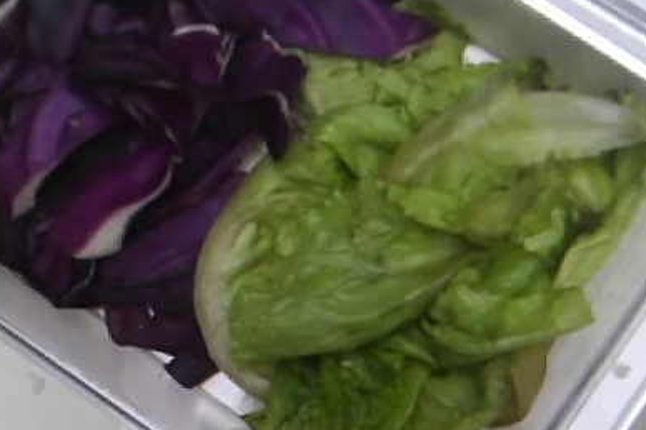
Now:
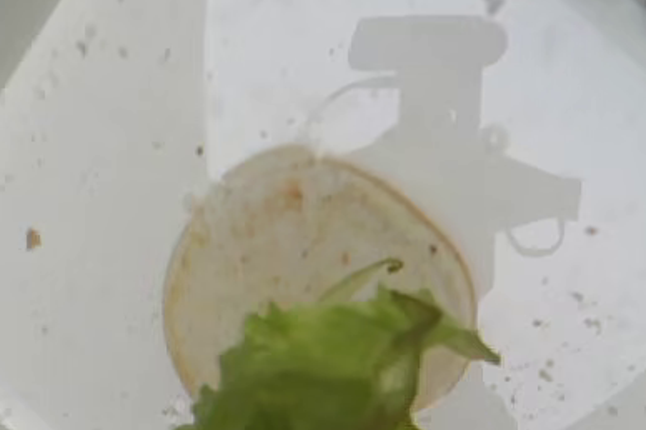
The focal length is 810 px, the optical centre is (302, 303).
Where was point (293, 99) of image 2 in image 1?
out of view
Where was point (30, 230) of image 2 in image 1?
out of view
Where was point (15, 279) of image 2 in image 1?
out of view
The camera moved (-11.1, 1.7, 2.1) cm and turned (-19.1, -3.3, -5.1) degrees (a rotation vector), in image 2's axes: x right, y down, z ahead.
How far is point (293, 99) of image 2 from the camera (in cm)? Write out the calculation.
Same point in image 1: out of view, so can't triangulate
Estimated depth ≈ 22.6 cm
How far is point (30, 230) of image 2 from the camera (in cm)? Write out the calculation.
Same point in image 1: out of view, so can't triangulate
Estimated depth ≈ 24.8 cm
